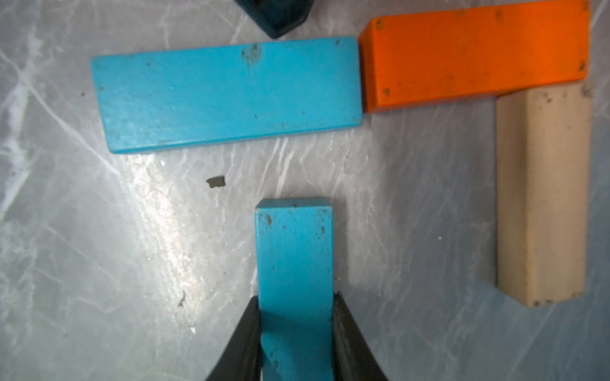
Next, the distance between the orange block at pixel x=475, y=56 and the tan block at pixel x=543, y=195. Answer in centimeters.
About 6.2 centimeters.

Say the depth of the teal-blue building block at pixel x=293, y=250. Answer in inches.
About 3.1 inches.

